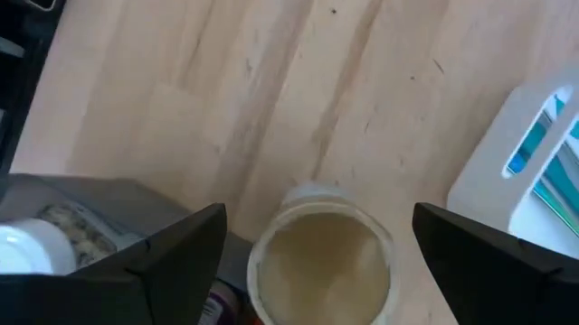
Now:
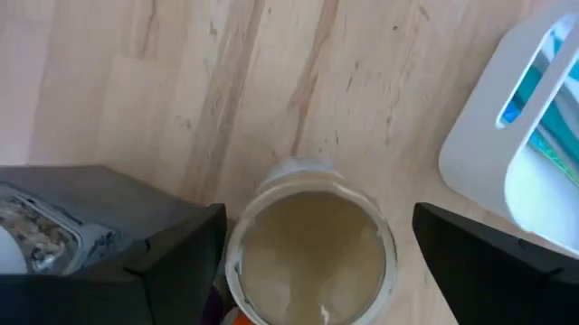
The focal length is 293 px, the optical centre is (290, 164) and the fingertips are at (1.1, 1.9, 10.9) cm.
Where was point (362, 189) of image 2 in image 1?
[373, 216]
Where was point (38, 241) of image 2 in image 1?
[86, 247]
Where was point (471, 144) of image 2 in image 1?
[479, 189]
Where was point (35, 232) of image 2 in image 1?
[84, 239]
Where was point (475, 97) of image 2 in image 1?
[484, 145]
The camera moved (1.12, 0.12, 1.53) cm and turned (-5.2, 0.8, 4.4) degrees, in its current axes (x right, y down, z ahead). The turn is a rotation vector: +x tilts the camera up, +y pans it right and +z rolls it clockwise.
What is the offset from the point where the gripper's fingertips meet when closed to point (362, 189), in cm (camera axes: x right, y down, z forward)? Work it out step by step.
Same point in image 1: (373, 216)
Lens distortion: small
With the camera's turn undone = (373, 216) rotated by (5.2, -0.8, -4.4) degrees = (370, 183)
Disparity in x = 370 - 362 = 8 px, too small to triangulate
Depth ~ 20.8 cm
Right of the camera = (x - centre x) * depth / focal length = (362 - 290) * 20.8 / 293 = 5.1 cm
Down from the camera = (y - centre y) * depth / focal length = (189 - 164) * 20.8 / 293 = 1.8 cm
From the fingertips = (right, down, depth) - fingertips = (5.1, 1.8, 20.8) - (1.1, 1.9, 10.9) = (4.0, -0.1, 9.9) cm
Between the fingers? no
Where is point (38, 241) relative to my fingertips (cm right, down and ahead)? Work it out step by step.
Same point in image 1: (86, 247)
Lens distortion: small
With the camera's turn undone = (86, 247) rotated by (5.2, -0.8, -4.4) degrees = (91, 235)
Disparity in x = 91 - 38 = 53 px
Pixels from centre = 91 - 290 = -199 px
Depth = (focal length * move right - pixels from centre * move ahead) / disparity = (293 * 1.12 - (-199) * 1.53) / 53 = (328.16 - (-304.47)) / 53 = 632.63 / 53 = 11.9 cm
Right of the camera ~ -10.4 cm
Down from the camera ~ 3.2 cm
From the fingertips = (right, down, depth) - fingertips = (-10.4, 3.2, 11.9) - (1.1, 1.9, 10.9) = (-11.5, 1.3, 1.0) cm
Between the fingers? no
